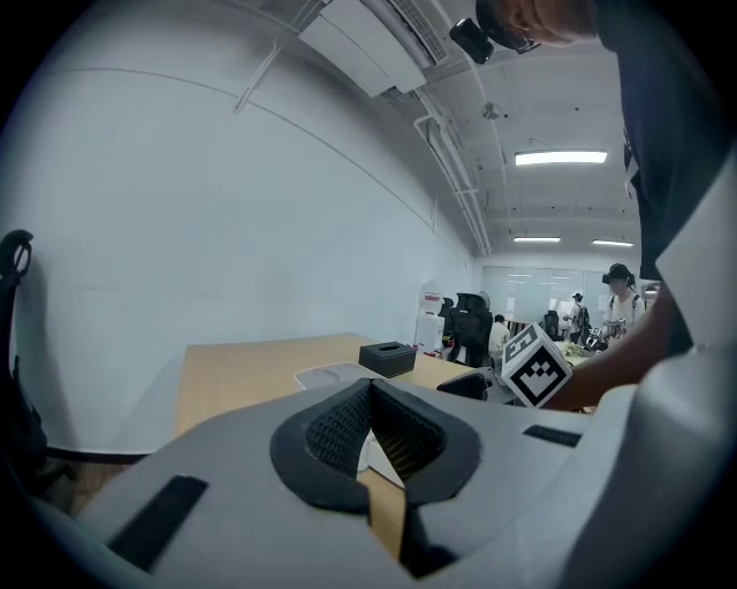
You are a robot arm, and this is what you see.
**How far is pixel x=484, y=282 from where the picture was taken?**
449.0 centimetres

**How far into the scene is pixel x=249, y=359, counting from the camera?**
58.2 centimetres

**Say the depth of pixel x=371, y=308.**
150.9 centimetres

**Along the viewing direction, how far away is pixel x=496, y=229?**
424.3 centimetres

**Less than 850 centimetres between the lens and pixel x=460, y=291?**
Yes

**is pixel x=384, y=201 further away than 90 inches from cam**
No

